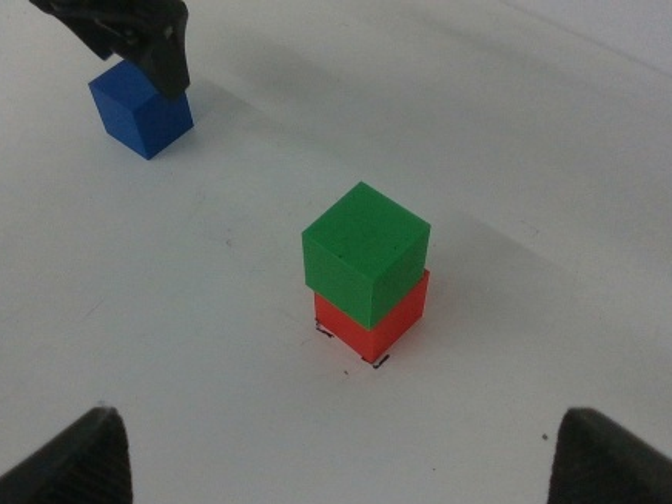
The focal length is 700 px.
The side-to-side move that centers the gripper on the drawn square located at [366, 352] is 3.2 centimeters right.
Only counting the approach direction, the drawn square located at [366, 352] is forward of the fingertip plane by 29.4 centimeters.
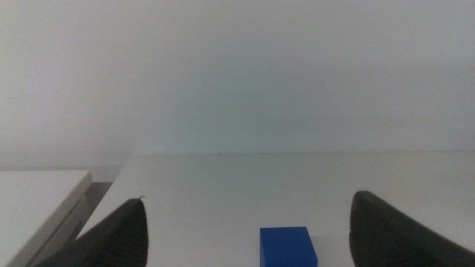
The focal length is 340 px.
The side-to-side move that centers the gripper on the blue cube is 4.7 centimeters right.
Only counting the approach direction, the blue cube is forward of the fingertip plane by 17.2 centimeters.
